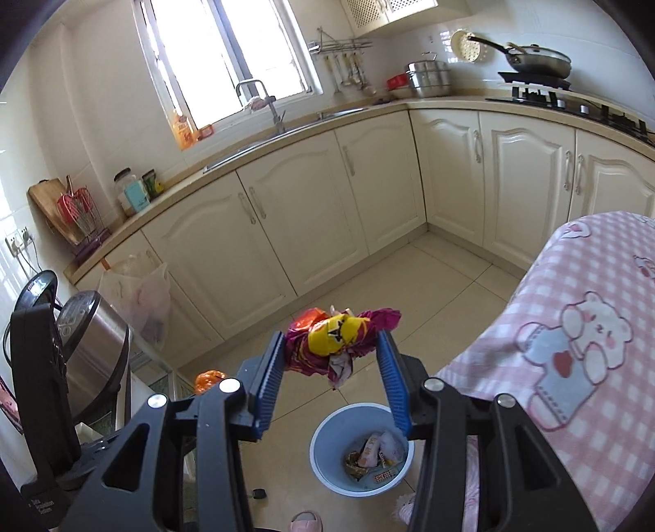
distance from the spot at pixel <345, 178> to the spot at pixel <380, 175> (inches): 7.5
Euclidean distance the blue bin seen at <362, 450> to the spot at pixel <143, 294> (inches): 35.5
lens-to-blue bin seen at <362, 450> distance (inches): 24.3
